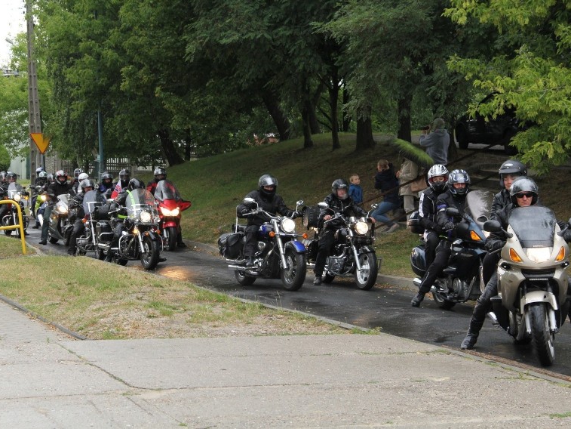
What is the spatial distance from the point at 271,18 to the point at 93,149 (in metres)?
20.8

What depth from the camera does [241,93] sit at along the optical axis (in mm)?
31133

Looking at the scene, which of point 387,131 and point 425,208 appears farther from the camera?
point 387,131

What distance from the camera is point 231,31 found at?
81.8ft

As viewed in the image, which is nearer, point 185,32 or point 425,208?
point 425,208

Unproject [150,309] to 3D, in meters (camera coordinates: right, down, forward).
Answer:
(-1.54, 1.08, 11.34)

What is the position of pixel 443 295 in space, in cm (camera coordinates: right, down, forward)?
(198, 101, 1241)

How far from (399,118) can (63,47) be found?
18.7 m

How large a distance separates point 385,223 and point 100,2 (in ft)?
67.8

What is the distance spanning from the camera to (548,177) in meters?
21.1

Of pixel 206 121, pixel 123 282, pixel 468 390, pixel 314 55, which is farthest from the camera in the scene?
pixel 206 121

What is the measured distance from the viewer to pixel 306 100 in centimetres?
2833

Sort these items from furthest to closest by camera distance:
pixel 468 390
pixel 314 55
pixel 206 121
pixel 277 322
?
pixel 206 121 > pixel 314 55 > pixel 277 322 > pixel 468 390

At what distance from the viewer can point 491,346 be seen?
9738 millimetres

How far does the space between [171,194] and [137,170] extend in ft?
135

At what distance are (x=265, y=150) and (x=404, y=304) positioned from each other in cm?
2567

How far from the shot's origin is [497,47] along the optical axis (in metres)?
17.8

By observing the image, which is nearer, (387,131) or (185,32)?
(185,32)

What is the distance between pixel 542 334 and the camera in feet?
27.7

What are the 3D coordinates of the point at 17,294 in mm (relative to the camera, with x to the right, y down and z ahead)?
(-3433, 1030, 12723)

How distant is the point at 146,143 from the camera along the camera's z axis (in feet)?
174

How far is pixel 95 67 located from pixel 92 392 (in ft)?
100

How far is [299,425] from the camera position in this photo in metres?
6.24
